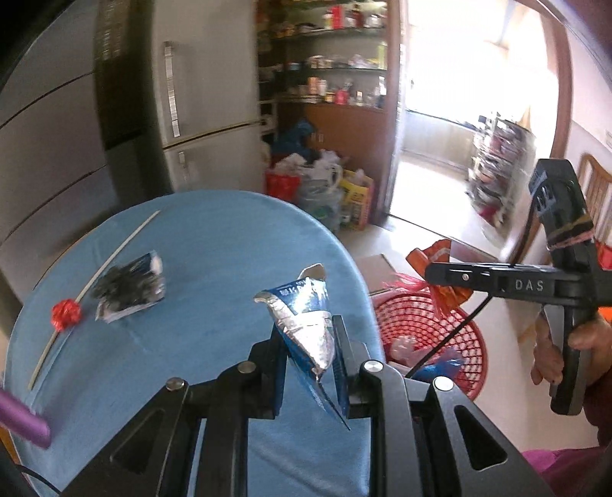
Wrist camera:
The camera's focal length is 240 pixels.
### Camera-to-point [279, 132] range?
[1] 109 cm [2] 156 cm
[2]

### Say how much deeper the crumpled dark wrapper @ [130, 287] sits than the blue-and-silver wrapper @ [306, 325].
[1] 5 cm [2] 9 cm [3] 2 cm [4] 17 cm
[4]

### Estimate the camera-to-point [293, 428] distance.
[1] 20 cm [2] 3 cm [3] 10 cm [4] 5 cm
[1]

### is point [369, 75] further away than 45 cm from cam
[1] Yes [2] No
[1]

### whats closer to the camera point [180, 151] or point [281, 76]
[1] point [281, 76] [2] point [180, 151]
[2]

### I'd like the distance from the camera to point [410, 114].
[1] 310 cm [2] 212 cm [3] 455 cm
[1]

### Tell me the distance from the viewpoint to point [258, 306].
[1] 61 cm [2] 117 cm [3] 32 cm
[3]

